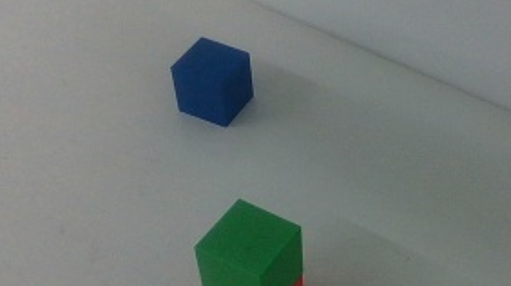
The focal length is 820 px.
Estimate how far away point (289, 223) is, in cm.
53.6
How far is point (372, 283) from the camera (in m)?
0.64
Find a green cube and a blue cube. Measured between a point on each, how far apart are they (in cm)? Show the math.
Green cube: pixel (249, 252), depth ≈ 52.1 cm
Blue cube: pixel (212, 67), depth ≈ 71.0 cm
Offset in the image plane ≈ 16.6 cm
Depth offset = 71.0 - 52.1 = 18.9 cm
Distance = sqrt(offset in the image plane^2 + depth offset^2) = sqrt(16.6^2 + 18.9^2) = 25.2 cm
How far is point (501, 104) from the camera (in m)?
0.78
